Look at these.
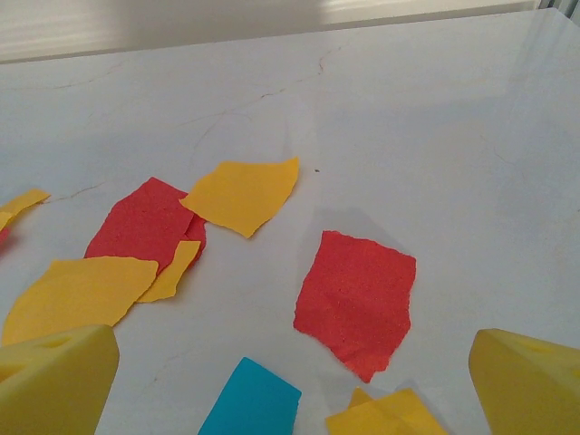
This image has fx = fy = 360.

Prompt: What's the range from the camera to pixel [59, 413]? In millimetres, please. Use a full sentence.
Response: From the lens, pixel [59, 413] is about 74mm away.

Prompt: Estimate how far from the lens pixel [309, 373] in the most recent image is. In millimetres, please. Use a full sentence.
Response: The camera's distance to pixel [309, 373] in the most recent image comes out to 156mm.

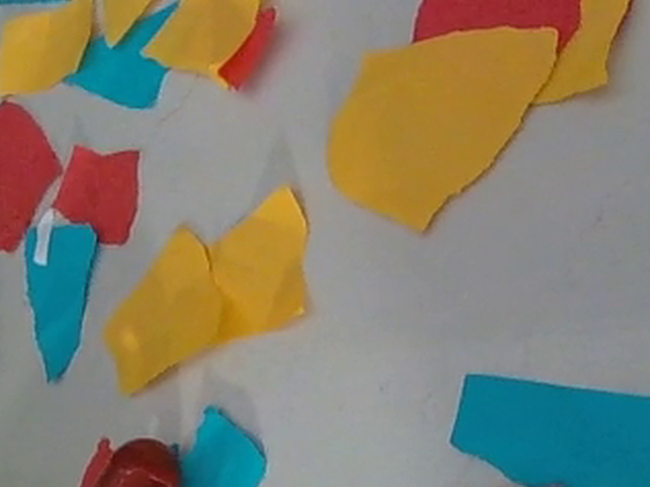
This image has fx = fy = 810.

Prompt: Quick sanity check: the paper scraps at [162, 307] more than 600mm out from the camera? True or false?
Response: false

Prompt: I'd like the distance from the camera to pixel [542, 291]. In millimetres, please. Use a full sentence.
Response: By my estimate, pixel [542, 291] is 226mm from the camera.

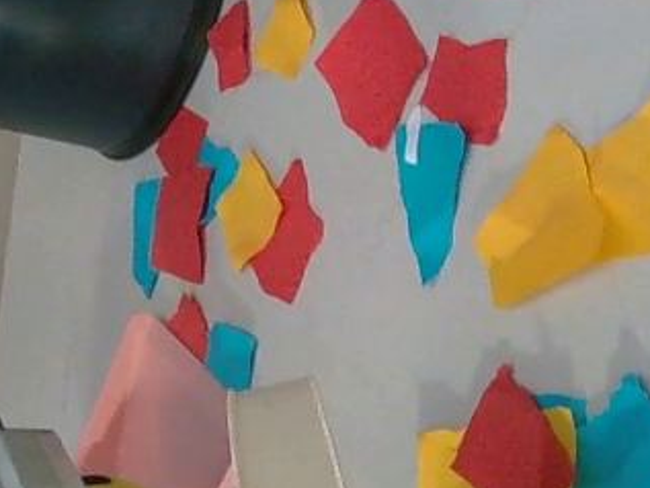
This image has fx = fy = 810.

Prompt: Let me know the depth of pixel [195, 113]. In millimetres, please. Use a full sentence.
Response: Along the camera's viewing axis, pixel [195, 113] is 482mm out.

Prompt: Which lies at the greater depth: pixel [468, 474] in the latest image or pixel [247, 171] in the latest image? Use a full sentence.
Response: Comparing pixel [247, 171] in the latest image and pixel [468, 474] in the latest image, the more distant object is pixel [247, 171] in the latest image.

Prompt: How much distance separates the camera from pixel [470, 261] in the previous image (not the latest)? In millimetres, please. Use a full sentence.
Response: Relative to the camera, pixel [470, 261] in the previous image (not the latest) sits at a depth of 240mm.

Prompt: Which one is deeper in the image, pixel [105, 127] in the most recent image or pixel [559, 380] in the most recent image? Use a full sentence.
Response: Of pixel [559, 380] in the most recent image and pixel [105, 127] in the most recent image, the one sitting further away is pixel [105, 127] in the most recent image.

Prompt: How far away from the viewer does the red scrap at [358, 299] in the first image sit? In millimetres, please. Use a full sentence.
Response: The z-distance from the camera to the red scrap at [358, 299] in the first image is 176mm.

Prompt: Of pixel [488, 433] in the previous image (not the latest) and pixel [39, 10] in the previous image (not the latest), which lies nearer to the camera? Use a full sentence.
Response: Between pixel [488, 433] in the previous image (not the latest) and pixel [39, 10] in the previous image (not the latest), the one closer to the camera is pixel [488, 433] in the previous image (not the latest).

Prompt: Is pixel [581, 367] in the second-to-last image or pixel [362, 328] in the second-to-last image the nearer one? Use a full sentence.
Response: Out of pixel [581, 367] in the second-to-last image and pixel [362, 328] in the second-to-last image, closest to the camera is pixel [581, 367] in the second-to-last image.

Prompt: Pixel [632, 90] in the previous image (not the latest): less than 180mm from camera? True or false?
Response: false

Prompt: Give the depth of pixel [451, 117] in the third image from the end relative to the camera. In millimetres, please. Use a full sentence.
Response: The camera sees pixel [451, 117] in the third image from the end at a depth of 263mm.

